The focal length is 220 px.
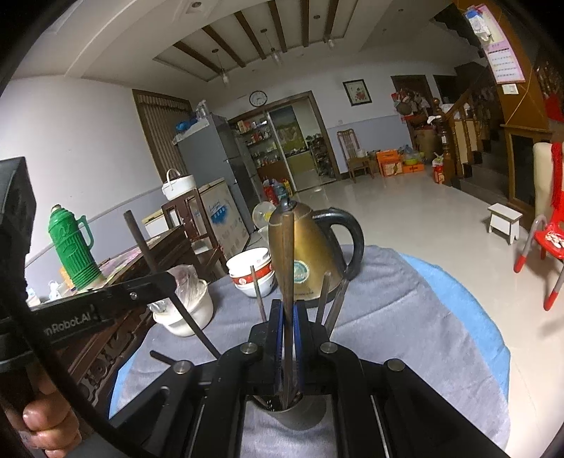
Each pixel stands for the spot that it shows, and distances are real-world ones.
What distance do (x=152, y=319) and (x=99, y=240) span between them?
1.25 metres

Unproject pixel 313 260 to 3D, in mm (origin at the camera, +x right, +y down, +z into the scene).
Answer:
(57, 23, 429)

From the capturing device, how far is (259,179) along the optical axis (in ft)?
12.95

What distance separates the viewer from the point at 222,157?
2617 millimetres

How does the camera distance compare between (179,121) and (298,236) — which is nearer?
(298,236)

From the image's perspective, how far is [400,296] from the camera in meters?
0.40

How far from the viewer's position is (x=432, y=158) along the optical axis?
11.045 feet

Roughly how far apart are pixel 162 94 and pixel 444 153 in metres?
4.23

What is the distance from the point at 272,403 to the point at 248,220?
2.85 metres

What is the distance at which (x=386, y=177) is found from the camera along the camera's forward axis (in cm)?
347.6

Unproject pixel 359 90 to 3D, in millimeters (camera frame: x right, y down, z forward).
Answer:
(1538, -3294, 3441)

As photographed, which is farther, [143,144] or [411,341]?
[143,144]

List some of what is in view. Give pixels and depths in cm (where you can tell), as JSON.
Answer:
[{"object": "tapered chopstick", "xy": [288, 260]}, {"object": "metal holder cup", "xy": [287, 410], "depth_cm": 18.9}]

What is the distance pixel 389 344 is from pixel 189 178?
6.347 feet

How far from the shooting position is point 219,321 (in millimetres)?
533

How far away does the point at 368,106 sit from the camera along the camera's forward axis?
3580 millimetres

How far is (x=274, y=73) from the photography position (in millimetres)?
3405

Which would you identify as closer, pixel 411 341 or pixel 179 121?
pixel 411 341
